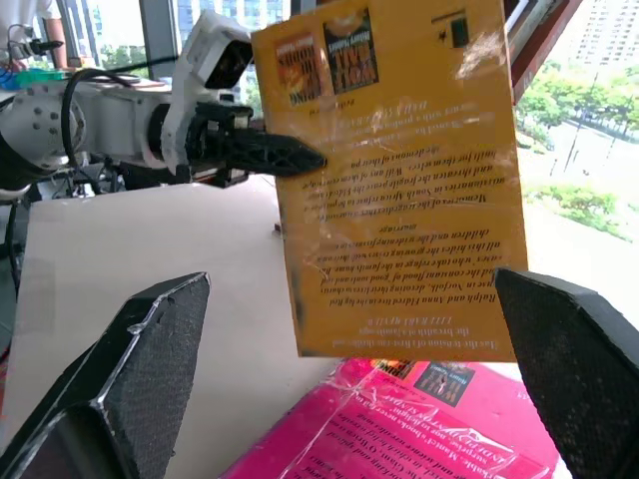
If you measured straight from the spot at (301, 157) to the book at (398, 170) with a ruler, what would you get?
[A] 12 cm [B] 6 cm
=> [B] 6 cm
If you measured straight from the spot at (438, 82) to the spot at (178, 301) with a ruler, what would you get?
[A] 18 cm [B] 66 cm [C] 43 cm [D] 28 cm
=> [A] 18 cm
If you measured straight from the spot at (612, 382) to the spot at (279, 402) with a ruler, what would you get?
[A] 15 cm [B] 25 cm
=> [B] 25 cm
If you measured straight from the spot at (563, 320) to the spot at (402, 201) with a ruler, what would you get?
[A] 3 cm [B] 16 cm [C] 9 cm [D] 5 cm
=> [B] 16 cm
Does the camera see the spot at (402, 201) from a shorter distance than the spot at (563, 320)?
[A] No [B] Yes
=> [A] No
